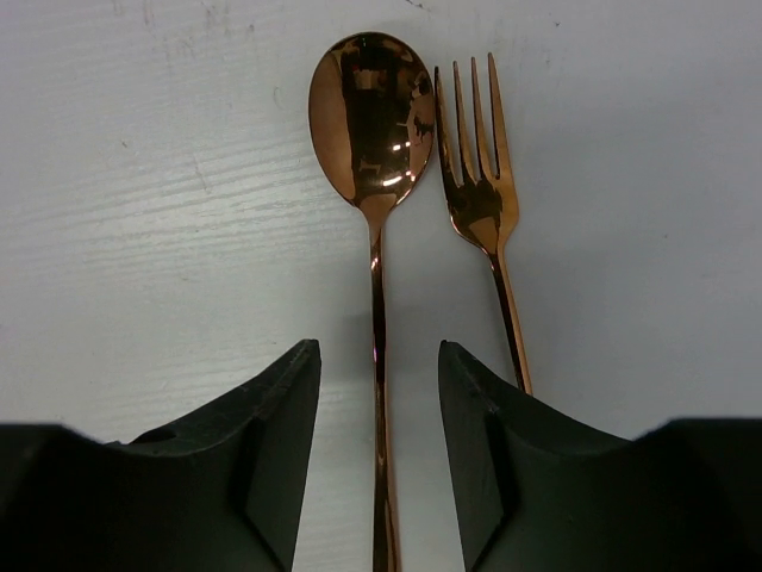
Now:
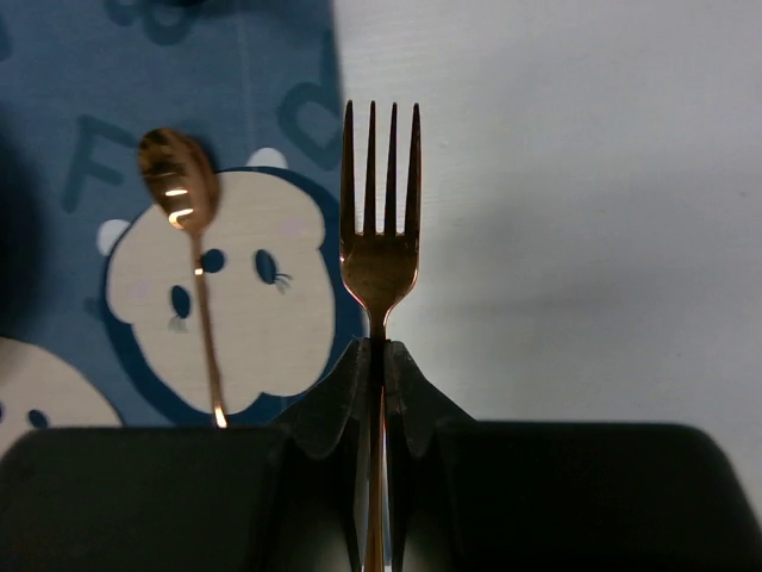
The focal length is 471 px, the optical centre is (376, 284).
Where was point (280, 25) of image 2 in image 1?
out of view
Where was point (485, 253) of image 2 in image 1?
out of view
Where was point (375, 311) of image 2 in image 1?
moved
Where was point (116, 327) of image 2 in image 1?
out of view
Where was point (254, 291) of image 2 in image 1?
out of view
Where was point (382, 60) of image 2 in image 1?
out of view
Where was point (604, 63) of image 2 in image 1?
out of view
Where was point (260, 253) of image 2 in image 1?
out of view
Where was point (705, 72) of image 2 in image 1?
out of view
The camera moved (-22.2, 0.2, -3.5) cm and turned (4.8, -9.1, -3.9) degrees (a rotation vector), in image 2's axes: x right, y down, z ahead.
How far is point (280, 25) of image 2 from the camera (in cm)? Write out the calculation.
Same point in image 1: out of view, so can't triangulate
Depth by eye ≈ 23.5 cm
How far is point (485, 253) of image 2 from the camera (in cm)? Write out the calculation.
Same point in image 1: out of view, so can't triangulate
Depth by eye ≈ 22.9 cm
